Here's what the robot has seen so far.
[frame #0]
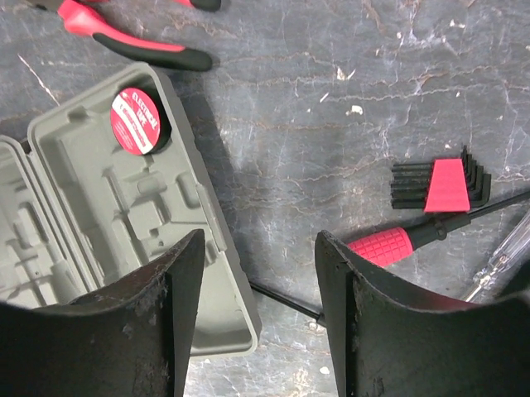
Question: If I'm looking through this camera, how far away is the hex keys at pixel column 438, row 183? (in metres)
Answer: 0.212

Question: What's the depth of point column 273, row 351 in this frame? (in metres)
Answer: 0.263

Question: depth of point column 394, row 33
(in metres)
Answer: 0.204

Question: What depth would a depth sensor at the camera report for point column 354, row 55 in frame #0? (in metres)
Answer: 0.210

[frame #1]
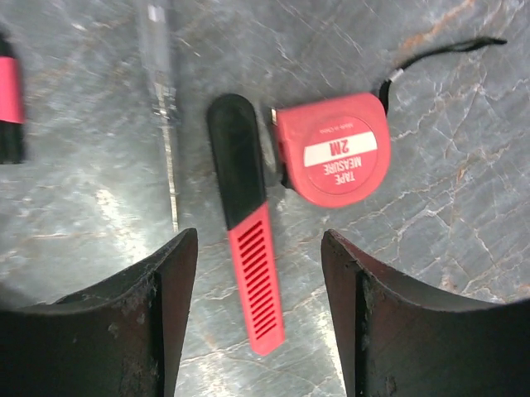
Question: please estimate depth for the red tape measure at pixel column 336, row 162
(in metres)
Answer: 0.170

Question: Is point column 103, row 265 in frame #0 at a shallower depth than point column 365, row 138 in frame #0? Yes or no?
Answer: no

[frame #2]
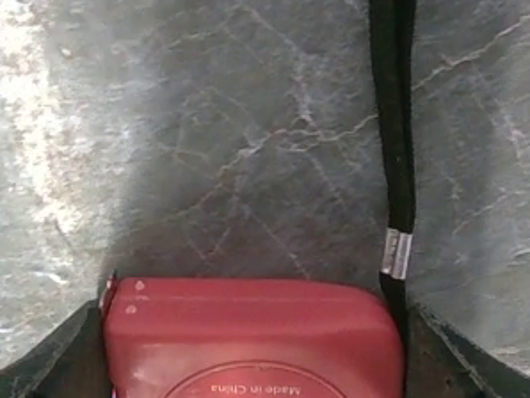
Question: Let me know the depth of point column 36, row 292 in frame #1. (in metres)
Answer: 0.179

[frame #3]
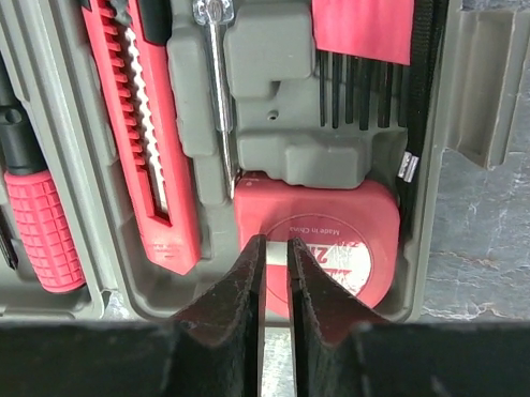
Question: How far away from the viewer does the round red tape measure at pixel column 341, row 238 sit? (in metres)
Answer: 0.148

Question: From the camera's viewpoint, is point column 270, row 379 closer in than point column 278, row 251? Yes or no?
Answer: no

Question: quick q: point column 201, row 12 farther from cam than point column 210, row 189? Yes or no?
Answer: no

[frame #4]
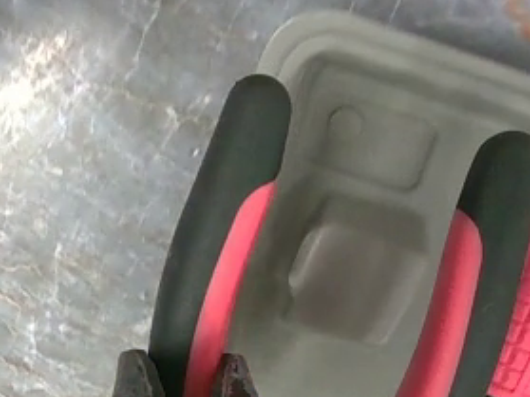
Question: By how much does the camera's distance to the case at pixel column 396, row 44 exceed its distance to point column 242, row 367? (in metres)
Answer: 0.029

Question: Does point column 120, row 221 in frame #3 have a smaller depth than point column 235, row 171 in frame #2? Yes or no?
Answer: no

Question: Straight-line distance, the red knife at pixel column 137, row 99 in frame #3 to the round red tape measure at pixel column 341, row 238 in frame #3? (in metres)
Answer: 0.085

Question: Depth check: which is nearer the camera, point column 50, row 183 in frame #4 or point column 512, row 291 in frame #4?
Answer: point column 512, row 291 in frame #4

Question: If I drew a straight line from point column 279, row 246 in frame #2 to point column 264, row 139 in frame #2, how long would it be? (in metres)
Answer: 0.024

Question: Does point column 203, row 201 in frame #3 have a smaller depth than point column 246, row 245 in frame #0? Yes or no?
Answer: yes

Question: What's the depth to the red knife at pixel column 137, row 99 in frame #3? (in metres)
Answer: 0.143

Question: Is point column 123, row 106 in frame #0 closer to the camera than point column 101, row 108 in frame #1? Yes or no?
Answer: no

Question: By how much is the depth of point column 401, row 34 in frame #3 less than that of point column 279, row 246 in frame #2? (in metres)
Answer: 0.022

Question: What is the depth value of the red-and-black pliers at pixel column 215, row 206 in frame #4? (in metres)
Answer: 0.130

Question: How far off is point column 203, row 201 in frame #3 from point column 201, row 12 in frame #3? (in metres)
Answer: 0.069

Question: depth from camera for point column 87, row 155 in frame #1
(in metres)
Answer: 0.165

